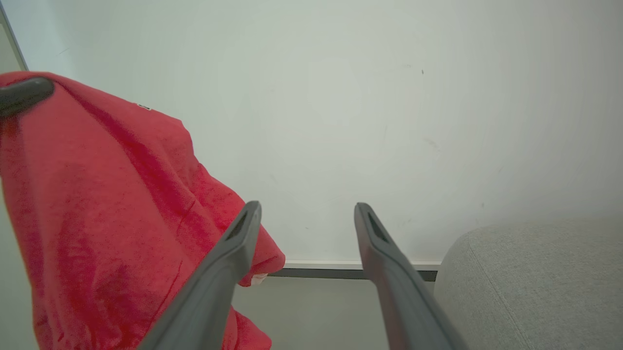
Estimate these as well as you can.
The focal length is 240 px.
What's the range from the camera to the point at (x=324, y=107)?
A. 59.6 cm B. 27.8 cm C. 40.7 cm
A
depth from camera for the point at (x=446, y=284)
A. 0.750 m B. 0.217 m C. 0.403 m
C
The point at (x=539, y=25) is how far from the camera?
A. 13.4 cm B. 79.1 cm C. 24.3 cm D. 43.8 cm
D
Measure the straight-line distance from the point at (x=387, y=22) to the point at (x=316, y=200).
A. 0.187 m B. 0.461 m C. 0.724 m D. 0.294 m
B
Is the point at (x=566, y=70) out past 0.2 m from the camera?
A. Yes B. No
A
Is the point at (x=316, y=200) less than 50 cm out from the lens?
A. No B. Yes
A
